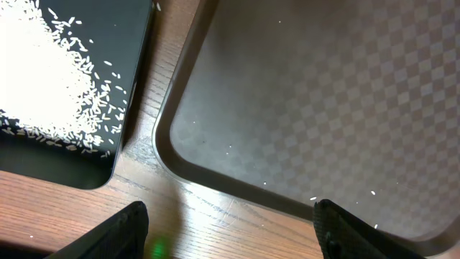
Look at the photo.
The distance from the camera to the black tray @ column 309, row 116 is 240 millimetres.
Relative to the gripper, the black tray @ column 309, row 116 is on the right.
